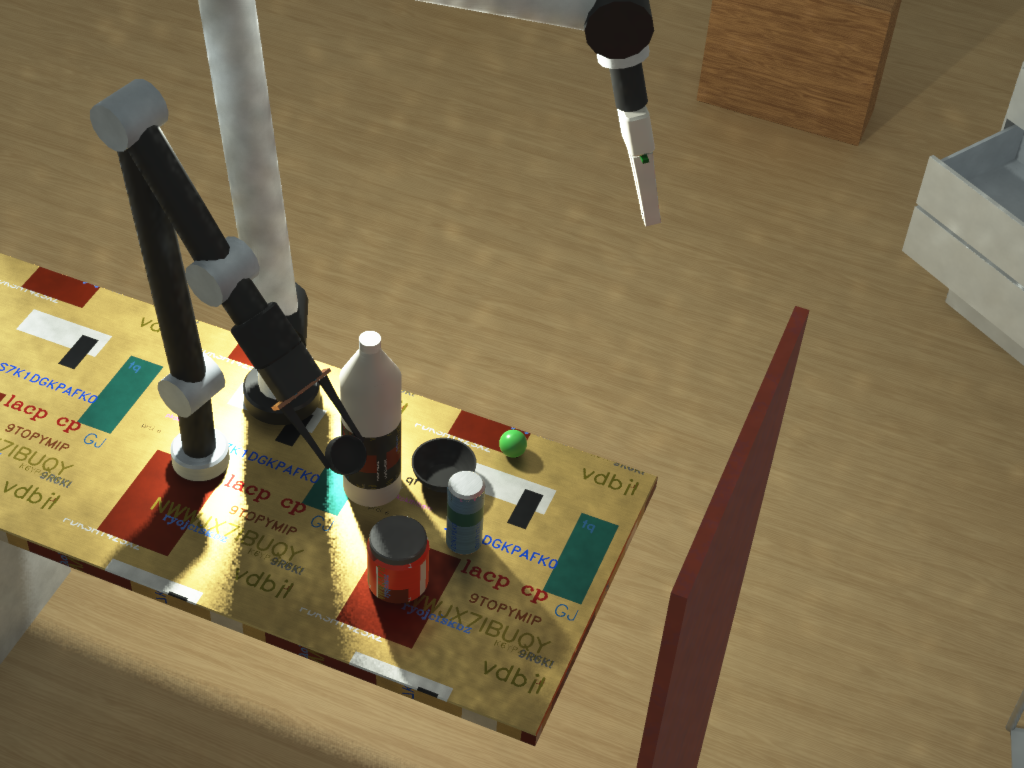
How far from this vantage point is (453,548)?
245.5 cm

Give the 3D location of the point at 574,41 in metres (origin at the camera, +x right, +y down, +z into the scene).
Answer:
(0.183, -1.002, 4.929)

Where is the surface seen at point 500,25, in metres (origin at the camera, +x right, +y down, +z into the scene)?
(-0.034, -1.056, 4.966)

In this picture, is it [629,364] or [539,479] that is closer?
[539,479]

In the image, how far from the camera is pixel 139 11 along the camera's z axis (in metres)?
4.924

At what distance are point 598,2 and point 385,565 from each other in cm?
81.4

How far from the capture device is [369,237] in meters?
4.292

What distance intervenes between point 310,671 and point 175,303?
1.279 m

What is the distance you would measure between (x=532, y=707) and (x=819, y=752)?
3.967 ft

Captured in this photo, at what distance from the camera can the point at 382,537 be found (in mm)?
2349

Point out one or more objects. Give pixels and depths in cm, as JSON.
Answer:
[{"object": "ball", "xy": [513, 443], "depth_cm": 256.8}, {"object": "bottle", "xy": [373, 421], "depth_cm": 238.0}]

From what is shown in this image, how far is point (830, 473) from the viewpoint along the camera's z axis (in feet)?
12.528

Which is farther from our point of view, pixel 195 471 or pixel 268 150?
pixel 195 471

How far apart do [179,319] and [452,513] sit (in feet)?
1.541

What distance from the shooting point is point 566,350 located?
4.048 meters

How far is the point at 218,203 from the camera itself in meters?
4.354

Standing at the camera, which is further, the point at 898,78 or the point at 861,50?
the point at 898,78

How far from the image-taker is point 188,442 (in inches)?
98.27
